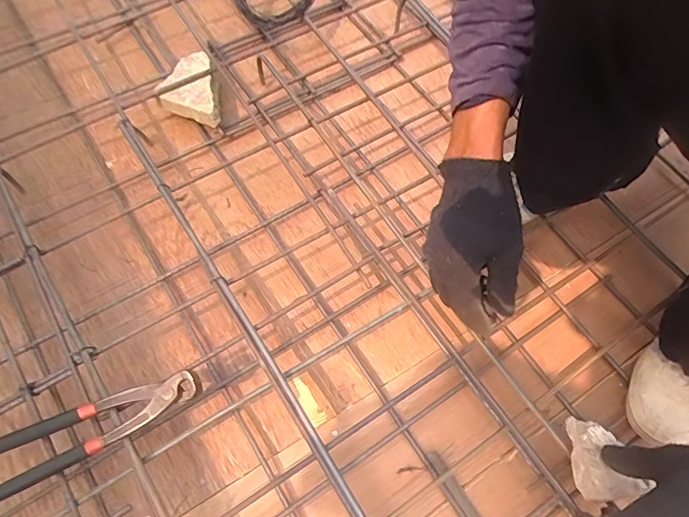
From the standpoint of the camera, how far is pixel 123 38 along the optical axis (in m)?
0.769

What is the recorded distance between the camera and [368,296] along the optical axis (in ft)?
1.727

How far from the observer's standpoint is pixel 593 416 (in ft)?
1.483

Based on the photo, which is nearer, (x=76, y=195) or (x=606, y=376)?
(x=606, y=376)

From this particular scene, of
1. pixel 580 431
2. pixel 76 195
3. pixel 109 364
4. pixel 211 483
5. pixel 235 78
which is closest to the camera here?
pixel 580 431

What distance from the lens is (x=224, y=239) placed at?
0.577 m

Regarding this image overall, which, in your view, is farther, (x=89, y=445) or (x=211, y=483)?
(x=211, y=483)

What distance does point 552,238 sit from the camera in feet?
1.812

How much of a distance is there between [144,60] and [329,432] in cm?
66.8

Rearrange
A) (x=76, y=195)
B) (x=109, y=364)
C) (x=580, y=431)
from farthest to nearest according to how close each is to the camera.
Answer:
(x=76, y=195), (x=109, y=364), (x=580, y=431)

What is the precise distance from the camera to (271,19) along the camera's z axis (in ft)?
2.203

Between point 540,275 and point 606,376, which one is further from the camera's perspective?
point 540,275

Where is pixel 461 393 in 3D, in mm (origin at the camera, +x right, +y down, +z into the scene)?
(130, 150, 467)

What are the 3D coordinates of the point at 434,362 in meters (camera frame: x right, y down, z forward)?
(0.106, 0.121, 0.497)

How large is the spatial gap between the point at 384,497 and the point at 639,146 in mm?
466

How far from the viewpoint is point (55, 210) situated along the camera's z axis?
599 millimetres

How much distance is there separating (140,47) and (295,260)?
481 mm

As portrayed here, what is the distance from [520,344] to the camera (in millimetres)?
487

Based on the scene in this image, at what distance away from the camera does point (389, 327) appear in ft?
1.693

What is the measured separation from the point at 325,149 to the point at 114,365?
388mm

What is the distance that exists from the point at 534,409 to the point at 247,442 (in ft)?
0.991

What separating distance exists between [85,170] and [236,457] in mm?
433

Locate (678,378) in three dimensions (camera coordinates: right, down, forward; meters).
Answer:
(0.338, 0.121, 0.413)
